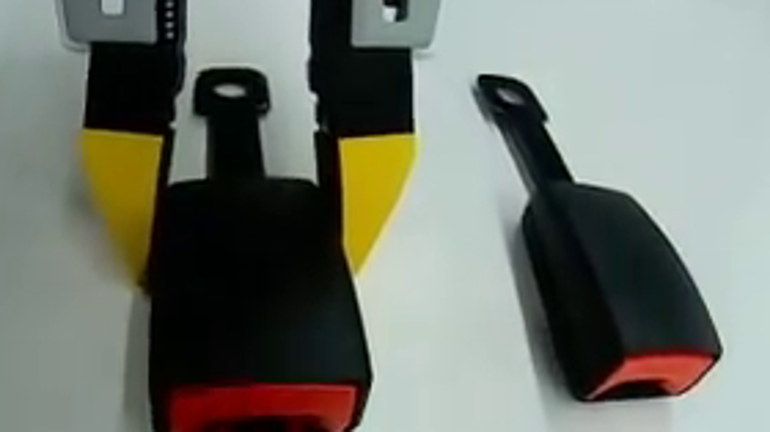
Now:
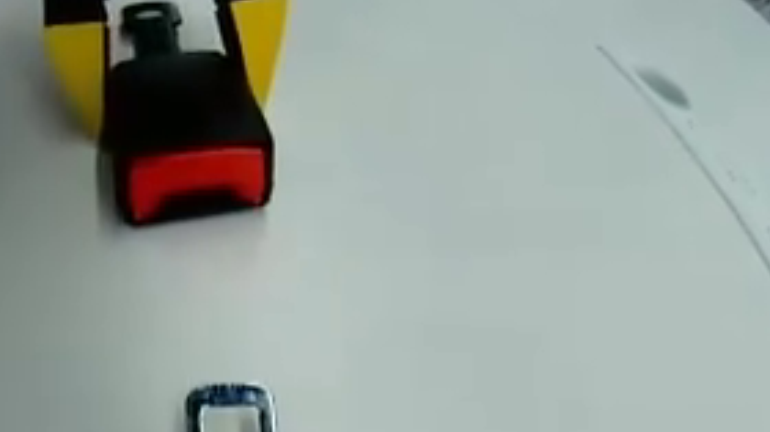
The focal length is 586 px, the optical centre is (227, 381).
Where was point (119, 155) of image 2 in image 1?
moved
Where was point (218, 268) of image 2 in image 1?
out of view
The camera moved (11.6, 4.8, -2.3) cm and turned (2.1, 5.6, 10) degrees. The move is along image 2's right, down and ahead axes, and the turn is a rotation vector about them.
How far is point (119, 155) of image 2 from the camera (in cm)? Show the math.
In image 1: it moved, so can't triangulate
Depth by eye ≈ 17.2 cm
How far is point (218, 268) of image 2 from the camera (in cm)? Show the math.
In image 1: out of view, so can't triangulate
Depth by eye ≈ 18.1 cm
